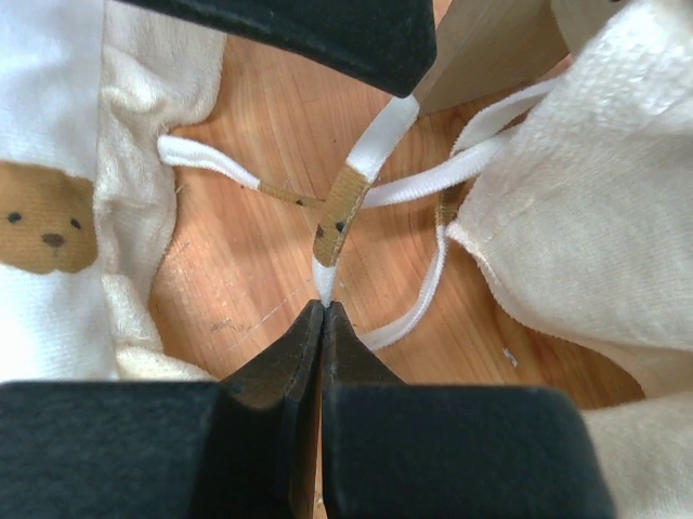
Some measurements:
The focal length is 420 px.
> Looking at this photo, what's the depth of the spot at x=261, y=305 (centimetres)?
17.0
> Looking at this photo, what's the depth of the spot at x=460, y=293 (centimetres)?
18.4
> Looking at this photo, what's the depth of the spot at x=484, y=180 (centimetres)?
11.3
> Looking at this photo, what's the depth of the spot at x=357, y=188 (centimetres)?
11.8
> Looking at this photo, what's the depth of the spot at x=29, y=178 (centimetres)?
11.4
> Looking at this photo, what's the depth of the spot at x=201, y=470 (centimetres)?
3.1
